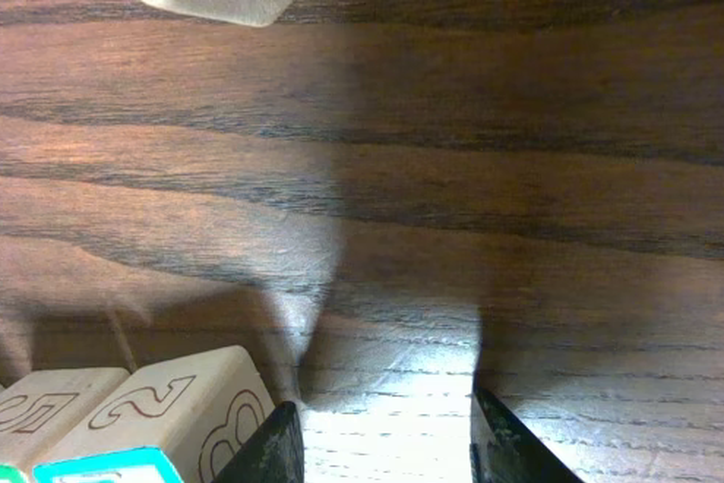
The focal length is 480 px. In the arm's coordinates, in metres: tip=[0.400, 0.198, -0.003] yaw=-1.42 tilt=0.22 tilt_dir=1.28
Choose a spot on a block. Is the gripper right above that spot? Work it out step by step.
Block: pixel (138, 460)
Going straight down, the gripper lands at: (377, 416)
Gap right in the image ≈ -0.033 m
Gap up in the image ≈ 0.008 m (measured parallel to the ground, though from here the point appears below the landing spot)
Image right, in the arm's axes = (cos(yaw), sin(yaw)) = (cos(-1.42), sin(-1.42)) = (0.150, -0.989)
Image up, in the arm's axes = (-sin(yaw), cos(yaw)) = (0.989, 0.150)
Move = gap right · image right + gap up · image up = -0.033 · (0.150, -0.989) + 0.008 · (0.989, 0.150) = (0.003, 0.034) m
New position = tip + move = (0.400, 0.198) + (0.003, 0.034) = (0.403, 0.232) m
Length of the move = √(0.003² + 0.034²) = 0.034 m
Lined up (within 0.02 m)? 0.034 ≥ 0.02, so no
